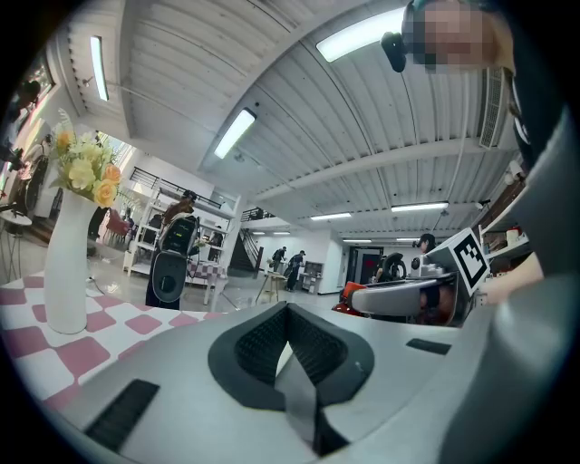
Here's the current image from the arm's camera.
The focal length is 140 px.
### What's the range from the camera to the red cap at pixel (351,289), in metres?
0.148 metres.

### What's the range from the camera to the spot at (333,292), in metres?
4.916 metres.

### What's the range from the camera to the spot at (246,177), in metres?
3.359 metres.

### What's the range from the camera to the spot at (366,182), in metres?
2.621 metres.

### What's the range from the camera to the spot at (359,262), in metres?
5.179 metres.

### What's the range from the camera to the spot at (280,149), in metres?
2.303 metres.

